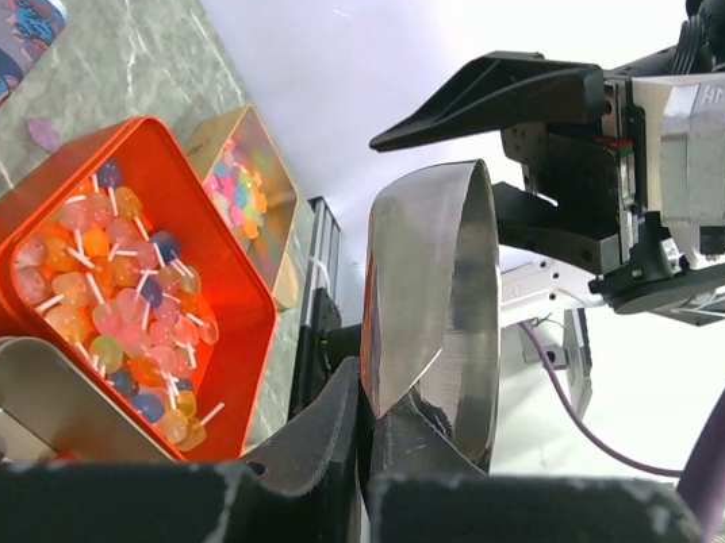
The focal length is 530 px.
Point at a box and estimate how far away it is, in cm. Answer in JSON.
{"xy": [225, 138], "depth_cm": 45.9}
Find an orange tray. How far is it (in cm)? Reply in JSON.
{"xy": [144, 146], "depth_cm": 35.6}
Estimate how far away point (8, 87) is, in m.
0.286
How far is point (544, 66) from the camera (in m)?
0.235
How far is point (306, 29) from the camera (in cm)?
65.9
